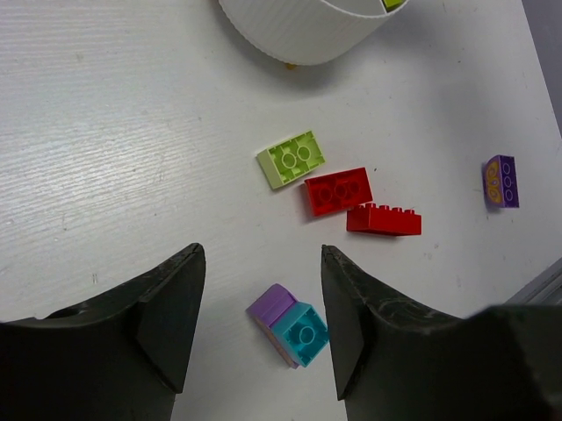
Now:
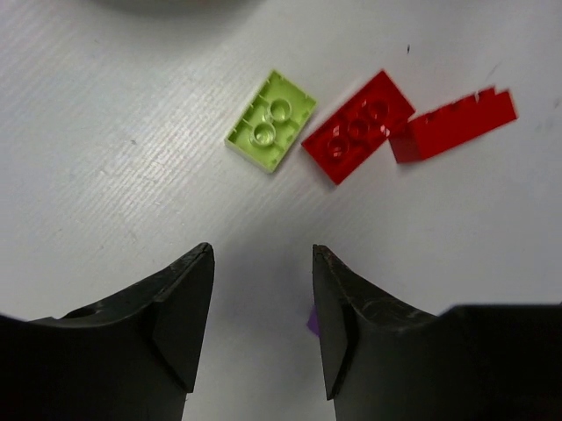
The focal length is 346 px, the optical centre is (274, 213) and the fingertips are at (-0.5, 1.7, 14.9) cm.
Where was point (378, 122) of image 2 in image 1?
[351, 194]
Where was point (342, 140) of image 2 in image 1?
[328, 192]
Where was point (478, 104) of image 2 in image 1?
[403, 214]
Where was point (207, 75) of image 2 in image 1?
[264, 111]
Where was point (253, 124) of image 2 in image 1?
[284, 152]
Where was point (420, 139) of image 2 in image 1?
[370, 216]
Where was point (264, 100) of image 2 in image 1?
[296, 143]
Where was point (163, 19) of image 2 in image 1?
[256, 67]
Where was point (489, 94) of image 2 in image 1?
[411, 212]
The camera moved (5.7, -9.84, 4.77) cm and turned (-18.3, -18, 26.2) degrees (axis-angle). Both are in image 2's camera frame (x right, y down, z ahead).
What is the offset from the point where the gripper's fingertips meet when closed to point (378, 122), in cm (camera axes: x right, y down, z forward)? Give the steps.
In image 1: (351, 194)
Lens distortion: small
Without the rotation = (351, 194) rotated by (18.3, 18, -26.2) degrees = (439, 0)
Shift in y = 0 - 122 = -122 px
Pixels from centre = 0 - 213 = -213 px
Depth = (focal length * move down - pixels from centre * move ahead) / shift = (346 * (-9.84) - (-213) * 4.77) / (-122) = (-3404.64 - (-1016.01)) / (-122) = -2388.63 / (-122) = 19.6 cm
Right of the camera = (x - centre x) * depth / focal length = (378 - 274) * 19.6 / 346 = 5.9 cm
Down from the camera = (y - centre y) * depth / focal length = (122 - 213) * 19.6 / 346 = -5.2 cm
Offset = (right, down, depth) - fingertips = (5.9, -5.2, 19.6) - (-0.5, 1.7, 14.9) = (6.4, -6.9, 4.7) cm
Would closing now pinch that exact spot? no
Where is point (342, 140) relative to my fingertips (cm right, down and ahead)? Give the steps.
In image 1: (328, 192)
Lens distortion: small
Without the rotation = (328, 192) rotated by (18.3, 18, -26.2) degrees = (410, 14)
Shift in y = 14 - 140 = -126 px
Pixels from centre = 14 - 213 = -199 px
Depth = (focal length * move down - pixels from centre * move ahead) / shift = (346 * (-9.84) - (-199) * 4.77) / (-126) = (-3404.64 - (-949.23)) / (-126) = -2455.41 / (-126) = 19.5 cm
Right of the camera = (x - centre x) * depth / focal length = (342 - 274) * 19.5 / 346 = 3.8 cm
Down from the camera = (y - centre y) * depth / focal length = (140 - 213) * 19.5 / 346 = -4.1 cm
Offset = (right, down, depth) - fingertips = (3.8, -4.1, 19.5) - (-0.5, 1.7, 14.9) = (4.3, -5.8, 4.6) cm
Would closing now pinch that exact spot? no
